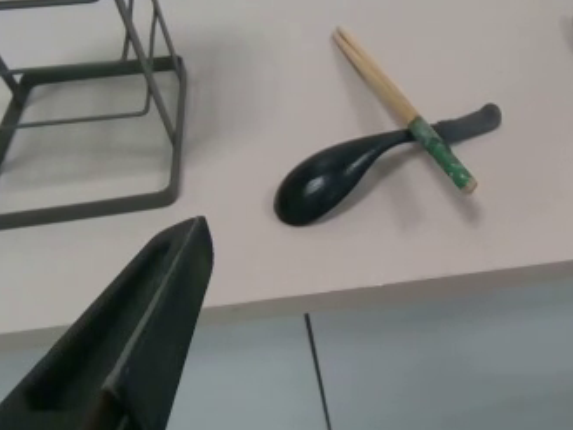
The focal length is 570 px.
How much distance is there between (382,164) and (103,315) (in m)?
0.287

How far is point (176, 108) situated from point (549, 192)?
0.856ft

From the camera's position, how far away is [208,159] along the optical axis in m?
0.388

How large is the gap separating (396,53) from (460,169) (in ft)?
0.616

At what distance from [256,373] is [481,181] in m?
0.195

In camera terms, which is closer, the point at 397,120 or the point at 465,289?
the point at 465,289

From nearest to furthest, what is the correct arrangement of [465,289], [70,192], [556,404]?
1. [465,289]
2. [70,192]
3. [556,404]

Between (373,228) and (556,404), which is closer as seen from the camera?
(373,228)

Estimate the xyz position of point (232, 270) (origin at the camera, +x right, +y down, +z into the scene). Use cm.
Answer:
(-2.8, 3.1, 32.0)

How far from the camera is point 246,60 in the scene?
1.548 feet

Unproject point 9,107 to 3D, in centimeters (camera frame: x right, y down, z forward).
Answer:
(-18.8, -7.4, 43.7)

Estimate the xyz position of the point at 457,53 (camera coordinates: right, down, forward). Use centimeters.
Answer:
(13.8, -13.1, 45.2)

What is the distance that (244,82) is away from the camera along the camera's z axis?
0.449m

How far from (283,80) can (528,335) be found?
26.1cm

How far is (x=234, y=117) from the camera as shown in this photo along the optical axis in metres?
0.417

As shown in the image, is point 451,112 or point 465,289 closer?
point 465,289

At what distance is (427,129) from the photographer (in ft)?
1.107

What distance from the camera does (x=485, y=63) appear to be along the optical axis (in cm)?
43.8

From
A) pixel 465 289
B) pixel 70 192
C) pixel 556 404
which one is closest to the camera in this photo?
pixel 465 289

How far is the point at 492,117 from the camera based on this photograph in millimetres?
376

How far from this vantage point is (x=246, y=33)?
1.648 feet

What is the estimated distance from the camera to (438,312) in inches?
13.39

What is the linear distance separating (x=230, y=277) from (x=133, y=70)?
0.223 m
